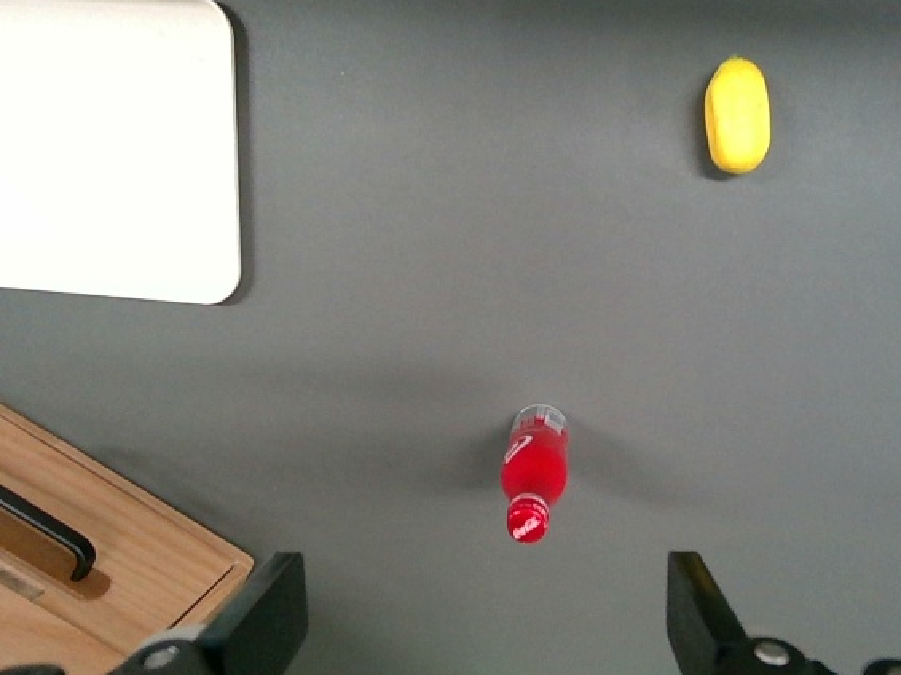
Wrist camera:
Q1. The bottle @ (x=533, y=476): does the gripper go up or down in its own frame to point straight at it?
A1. down

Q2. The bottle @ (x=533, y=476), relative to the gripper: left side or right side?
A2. right

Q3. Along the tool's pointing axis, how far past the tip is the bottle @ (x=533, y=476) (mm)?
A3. 273 mm

